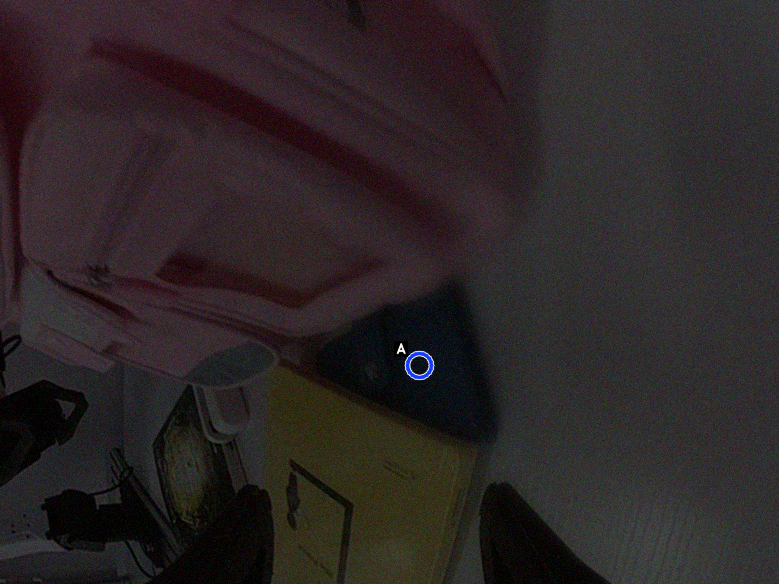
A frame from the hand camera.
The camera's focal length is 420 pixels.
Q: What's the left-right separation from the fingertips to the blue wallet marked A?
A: Right by 17 mm.
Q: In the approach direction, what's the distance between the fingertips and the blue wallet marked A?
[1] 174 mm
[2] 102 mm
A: 2
